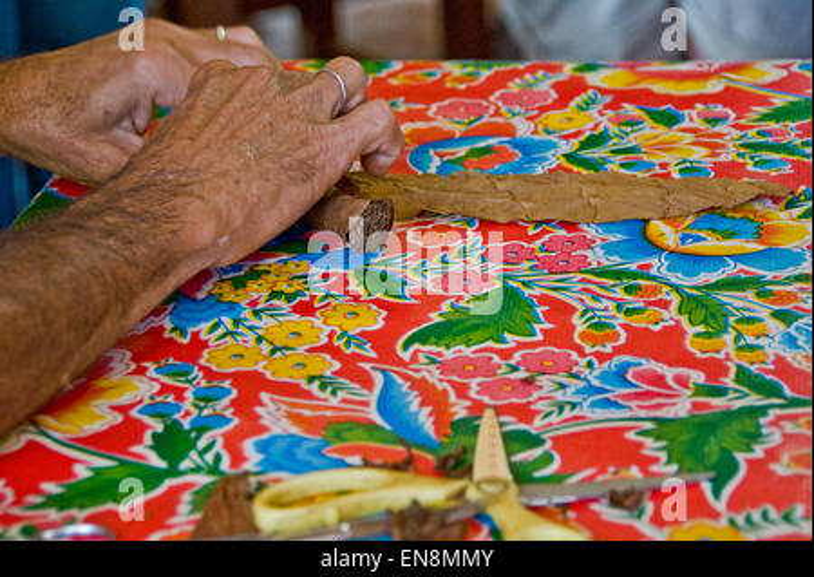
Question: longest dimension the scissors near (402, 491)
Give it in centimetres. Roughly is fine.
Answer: 18 centimetres

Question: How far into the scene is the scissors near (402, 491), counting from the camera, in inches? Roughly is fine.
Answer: 24 inches

